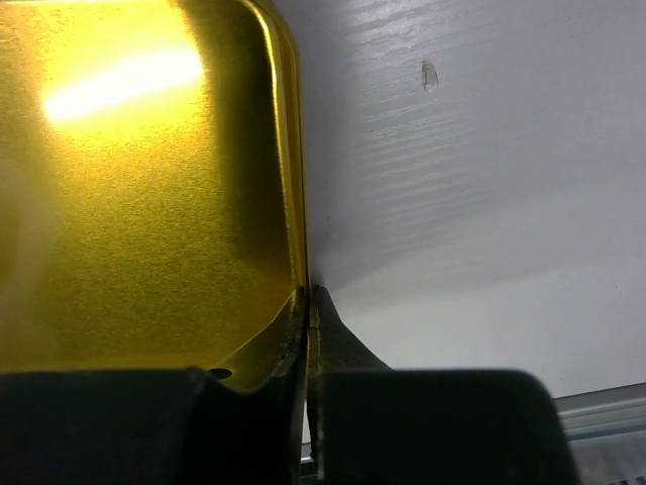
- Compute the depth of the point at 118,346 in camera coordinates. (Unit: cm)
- 16.5 centimetres or so.
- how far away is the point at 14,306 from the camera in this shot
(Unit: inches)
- I'd estimate 5.8 inches.
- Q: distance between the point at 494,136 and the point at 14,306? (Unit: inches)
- It comes to 6.9 inches.
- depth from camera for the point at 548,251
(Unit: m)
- 0.150 metres.
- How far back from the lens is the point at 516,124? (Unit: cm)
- 10.8 centimetres, roughly.
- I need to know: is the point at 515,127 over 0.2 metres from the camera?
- No
